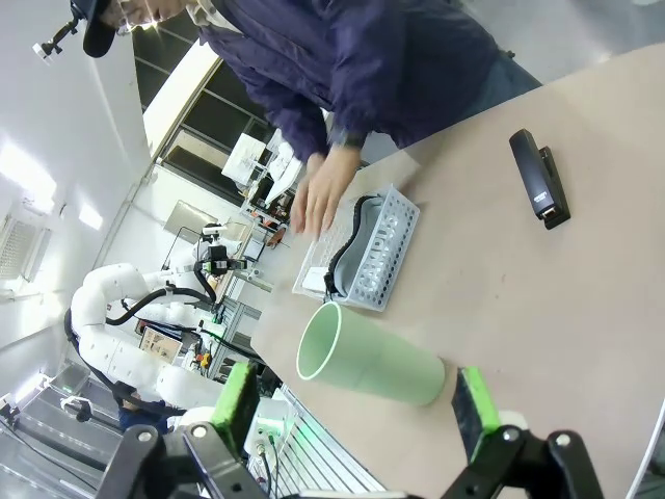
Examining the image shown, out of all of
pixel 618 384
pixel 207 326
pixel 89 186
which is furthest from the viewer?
pixel 89 186

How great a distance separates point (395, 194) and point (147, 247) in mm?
5631

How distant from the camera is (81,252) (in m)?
4.062

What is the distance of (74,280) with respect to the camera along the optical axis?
4158 mm

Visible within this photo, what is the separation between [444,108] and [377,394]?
22.13 inches

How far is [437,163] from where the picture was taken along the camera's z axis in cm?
66.1

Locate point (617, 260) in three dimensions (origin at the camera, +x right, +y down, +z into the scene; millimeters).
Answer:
(262, 3, 276)

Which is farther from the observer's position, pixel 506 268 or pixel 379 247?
pixel 379 247

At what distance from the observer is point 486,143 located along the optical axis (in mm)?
543

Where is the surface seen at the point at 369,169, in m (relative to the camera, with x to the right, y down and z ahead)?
(0.095, -0.231, 0.972)

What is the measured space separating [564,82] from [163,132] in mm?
6006

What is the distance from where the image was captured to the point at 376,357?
0.371m

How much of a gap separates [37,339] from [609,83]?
4925mm

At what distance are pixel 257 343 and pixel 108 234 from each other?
16.558ft

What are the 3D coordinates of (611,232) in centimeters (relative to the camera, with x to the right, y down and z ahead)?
(26.8, -2.4, 29.3)

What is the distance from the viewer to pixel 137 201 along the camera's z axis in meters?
5.379

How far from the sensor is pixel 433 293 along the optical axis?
51.1 centimetres

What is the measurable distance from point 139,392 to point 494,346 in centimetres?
95.5

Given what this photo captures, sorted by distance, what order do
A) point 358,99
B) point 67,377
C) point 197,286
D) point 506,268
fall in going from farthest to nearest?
point 67,377 > point 197,286 > point 358,99 > point 506,268

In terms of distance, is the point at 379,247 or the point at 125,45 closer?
the point at 379,247

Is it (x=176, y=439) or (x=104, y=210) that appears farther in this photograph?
(x=104, y=210)

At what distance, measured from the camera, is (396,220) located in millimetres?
622

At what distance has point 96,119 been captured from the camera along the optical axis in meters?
2.758
